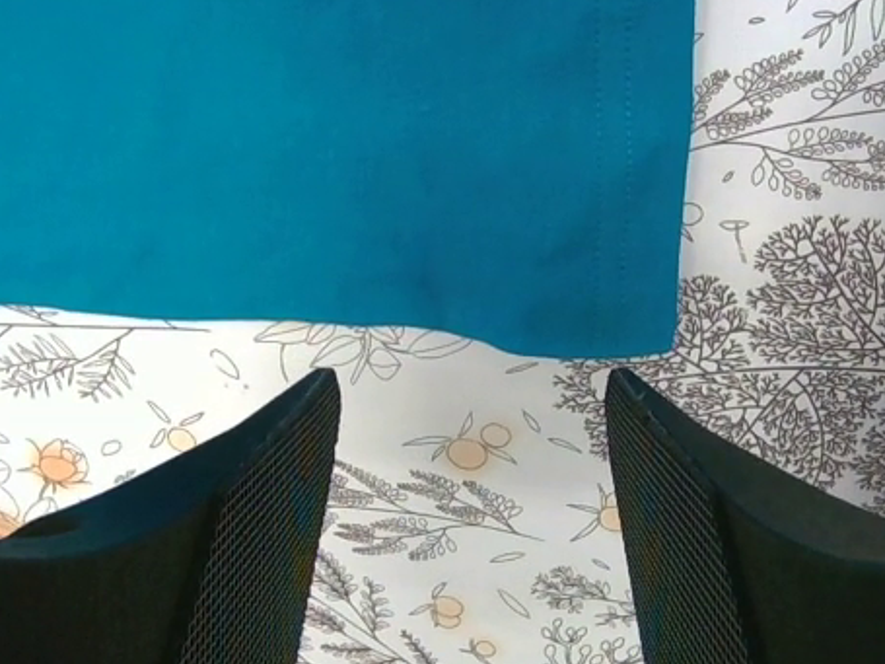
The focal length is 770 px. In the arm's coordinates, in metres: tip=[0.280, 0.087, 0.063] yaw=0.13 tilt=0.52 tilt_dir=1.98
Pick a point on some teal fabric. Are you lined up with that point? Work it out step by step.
Teal fabric: at (197, 65)
Where the gripper would land: (503, 290)
Gap right in the image ~ -0.076 m
Gap up in the image ~ 0.055 m
Image right, in the arm's axes = (cos(yaw), sin(yaw)) = (cos(0.13), sin(0.13)) = (0.992, 0.130)
Image up, in the arm's axes = (-sin(yaw), cos(yaw)) = (-0.130, 0.992)
Move = gap right * image right + gap up * image up = -0.076 * (0.992, 0.130) + 0.055 * (-0.130, 0.992) = (-0.083, 0.045) m
New position = tip + move = (0.280, 0.087) + (-0.083, 0.045) = (0.197, 0.132) m
Length of the move = sqrt((-0.083)**2 + 0.045**2) = 0.094 m
Lined up (within 0.02 m)? 0.094 >= 0.02, so no
